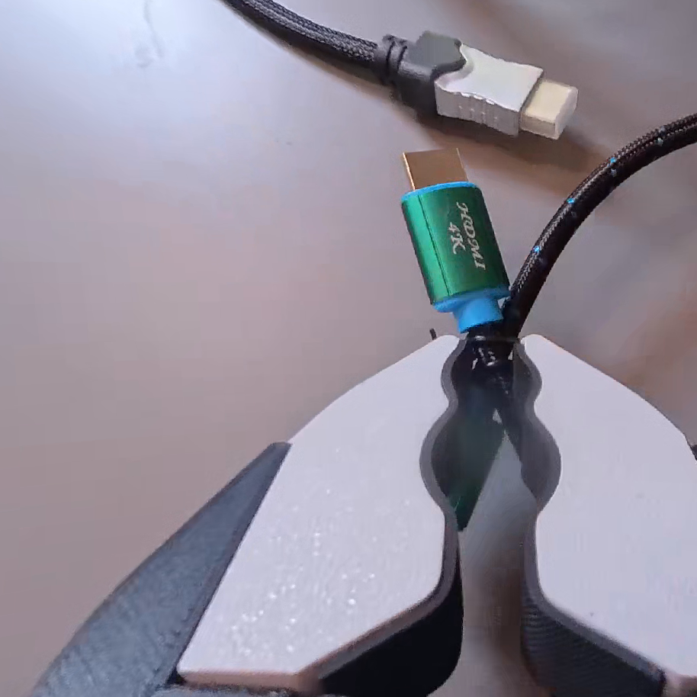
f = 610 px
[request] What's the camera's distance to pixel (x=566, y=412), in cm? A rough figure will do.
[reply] Estimated at 10 centimeters.
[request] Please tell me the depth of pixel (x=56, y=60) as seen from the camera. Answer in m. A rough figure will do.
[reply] Pixel (x=56, y=60) sits about 0.22 meters away.
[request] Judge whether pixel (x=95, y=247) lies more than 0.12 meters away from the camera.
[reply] yes
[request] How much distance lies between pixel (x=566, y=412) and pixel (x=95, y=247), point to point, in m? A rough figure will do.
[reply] roughly 0.16 meters
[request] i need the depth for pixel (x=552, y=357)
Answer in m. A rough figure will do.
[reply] Roughly 0.11 meters from the viewpoint.
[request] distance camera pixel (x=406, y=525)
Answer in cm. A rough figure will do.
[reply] 8 centimeters.
